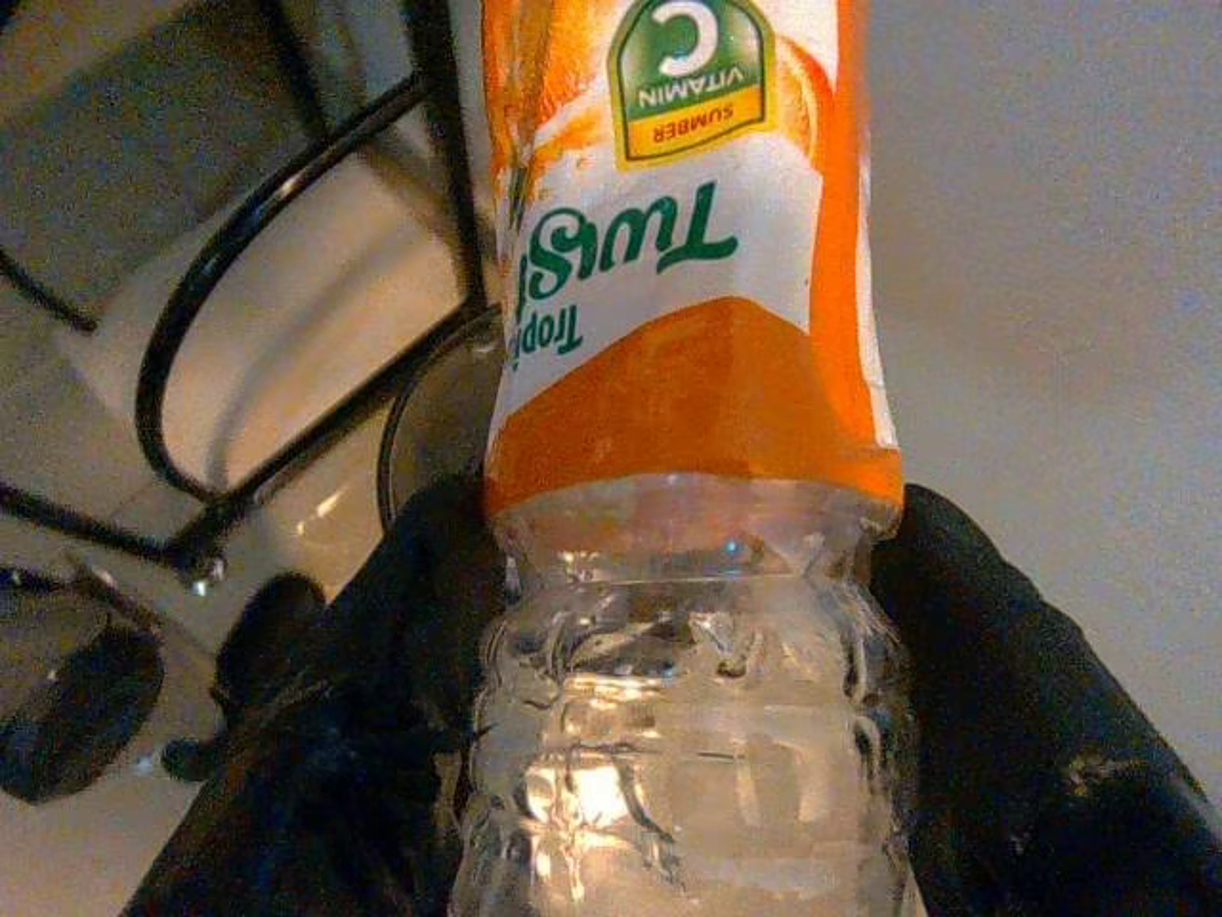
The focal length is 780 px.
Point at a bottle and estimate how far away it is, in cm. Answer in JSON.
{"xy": [694, 726], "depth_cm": 7.0}
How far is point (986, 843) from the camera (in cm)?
6.3
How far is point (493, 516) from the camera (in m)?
0.08
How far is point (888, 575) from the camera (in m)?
0.08
